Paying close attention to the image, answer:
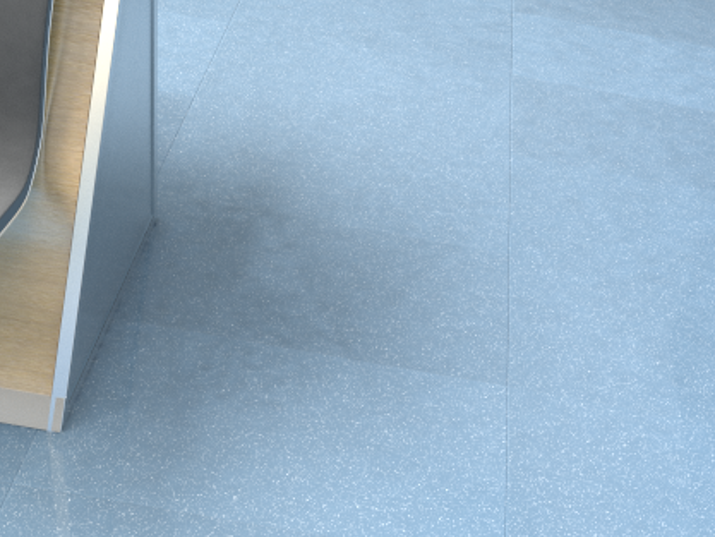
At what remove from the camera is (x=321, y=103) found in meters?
3.61

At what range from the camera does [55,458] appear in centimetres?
231

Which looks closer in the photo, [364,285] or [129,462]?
[129,462]

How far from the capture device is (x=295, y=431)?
8.07 ft

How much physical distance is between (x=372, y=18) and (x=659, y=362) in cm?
168

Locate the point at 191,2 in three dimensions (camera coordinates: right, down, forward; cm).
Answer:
(-43, -69, 405)

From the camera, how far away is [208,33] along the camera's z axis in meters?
3.88

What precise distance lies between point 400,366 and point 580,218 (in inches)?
31.0

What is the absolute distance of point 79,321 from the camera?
2.40 meters

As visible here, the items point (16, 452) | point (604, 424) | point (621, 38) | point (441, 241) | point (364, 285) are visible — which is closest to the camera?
point (16, 452)

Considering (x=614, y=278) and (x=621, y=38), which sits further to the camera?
(x=621, y=38)

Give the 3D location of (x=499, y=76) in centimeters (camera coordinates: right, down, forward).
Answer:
(37, -49, 393)

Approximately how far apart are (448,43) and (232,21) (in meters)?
0.57

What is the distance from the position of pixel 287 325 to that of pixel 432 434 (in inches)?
15.0

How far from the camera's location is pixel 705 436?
262 centimetres

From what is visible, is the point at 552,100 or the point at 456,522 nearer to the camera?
the point at 456,522

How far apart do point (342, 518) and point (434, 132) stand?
57.9 inches

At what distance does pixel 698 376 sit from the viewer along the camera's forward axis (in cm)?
279

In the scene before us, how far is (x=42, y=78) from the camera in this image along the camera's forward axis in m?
2.23

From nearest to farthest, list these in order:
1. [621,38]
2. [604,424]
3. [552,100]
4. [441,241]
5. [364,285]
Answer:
[604,424], [364,285], [441,241], [552,100], [621,38]

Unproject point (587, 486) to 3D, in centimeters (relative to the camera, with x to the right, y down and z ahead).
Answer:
(37, 35, 244)

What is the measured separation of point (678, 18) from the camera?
4563mm

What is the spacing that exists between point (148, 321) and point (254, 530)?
58 centimetres
